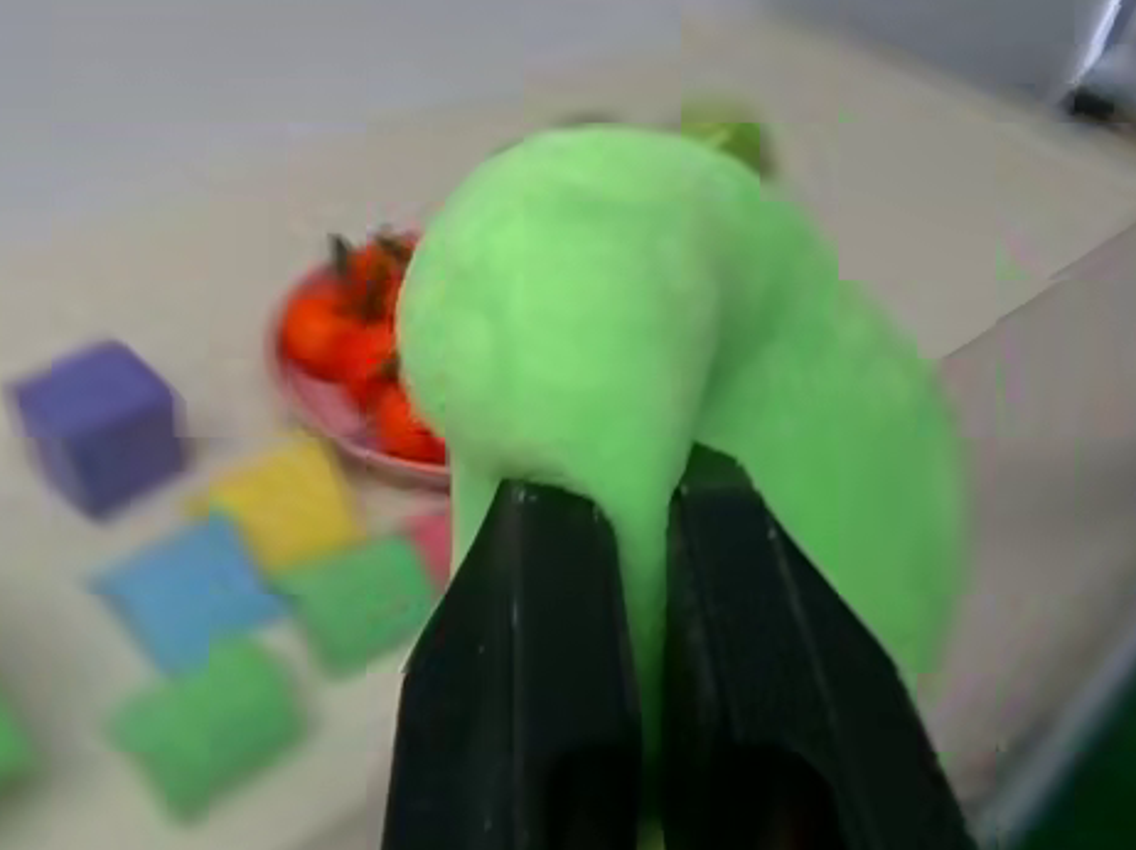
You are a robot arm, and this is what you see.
The toy seen at column 99, row 416 has a width of 58 millimetres.
The camera sees the toy seen at column 99, row 416 at a depth of 369 millimetres.
